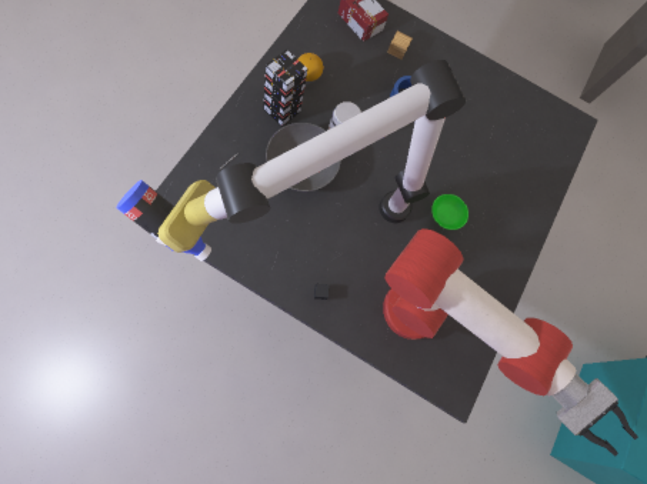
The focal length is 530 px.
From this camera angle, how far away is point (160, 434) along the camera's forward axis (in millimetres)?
1971

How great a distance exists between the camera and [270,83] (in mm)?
1257

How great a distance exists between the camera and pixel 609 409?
1094 millimetres

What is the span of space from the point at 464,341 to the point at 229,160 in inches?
29.20

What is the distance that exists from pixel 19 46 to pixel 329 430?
2125 millimetres

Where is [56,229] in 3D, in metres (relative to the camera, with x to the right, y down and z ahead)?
(-1.071, -0.053, 2.118)

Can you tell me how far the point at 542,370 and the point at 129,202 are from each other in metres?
0.84

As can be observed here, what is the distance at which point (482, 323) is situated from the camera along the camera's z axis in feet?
3.46

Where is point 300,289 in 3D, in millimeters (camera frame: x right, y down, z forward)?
(-55, 112, 1284)

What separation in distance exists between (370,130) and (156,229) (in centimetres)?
40.6

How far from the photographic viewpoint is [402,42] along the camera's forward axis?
4.812 ft

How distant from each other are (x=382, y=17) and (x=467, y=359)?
947 mm

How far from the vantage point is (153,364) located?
79.96 inches

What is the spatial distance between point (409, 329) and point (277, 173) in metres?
0.67

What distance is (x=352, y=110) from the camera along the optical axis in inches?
51.61

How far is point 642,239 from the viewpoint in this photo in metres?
2.46

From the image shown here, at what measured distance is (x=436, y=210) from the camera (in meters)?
1.38

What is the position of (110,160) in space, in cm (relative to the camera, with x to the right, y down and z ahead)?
(-90.5, -34.7, 222.4)
